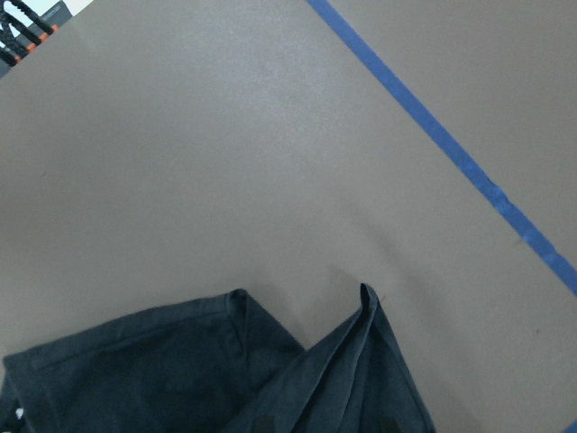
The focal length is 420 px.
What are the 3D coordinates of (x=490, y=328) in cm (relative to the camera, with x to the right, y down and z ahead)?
(11.4, 6.4, 23.6)

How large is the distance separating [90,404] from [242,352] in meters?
0.10

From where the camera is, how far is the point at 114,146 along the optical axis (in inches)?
11.00

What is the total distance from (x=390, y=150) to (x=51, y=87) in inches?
9.33

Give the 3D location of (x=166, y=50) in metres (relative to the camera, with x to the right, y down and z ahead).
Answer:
(-0.084, -0.112, 0.284)

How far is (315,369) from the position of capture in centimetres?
22.6

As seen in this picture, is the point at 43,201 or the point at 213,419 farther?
the point at 43,201

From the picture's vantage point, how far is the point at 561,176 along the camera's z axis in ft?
0.79

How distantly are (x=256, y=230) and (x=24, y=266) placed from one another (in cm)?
15.6

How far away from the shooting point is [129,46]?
0.945ft

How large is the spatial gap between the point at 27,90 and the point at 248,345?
23.6 centimetres

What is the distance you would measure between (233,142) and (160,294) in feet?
0.35

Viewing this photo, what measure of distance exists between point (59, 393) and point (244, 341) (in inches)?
4.97

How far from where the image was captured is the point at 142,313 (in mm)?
257

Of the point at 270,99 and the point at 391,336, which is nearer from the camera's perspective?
the point at 391,336

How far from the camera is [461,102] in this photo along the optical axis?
9.99 inches

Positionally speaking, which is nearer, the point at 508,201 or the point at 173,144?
the point at 508,201

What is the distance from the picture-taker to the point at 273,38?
275 mm

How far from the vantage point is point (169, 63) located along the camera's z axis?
0.927ft

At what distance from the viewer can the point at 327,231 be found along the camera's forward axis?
0.834 ft

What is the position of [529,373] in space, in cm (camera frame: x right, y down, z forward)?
(13.3, 8.8, 23.1)
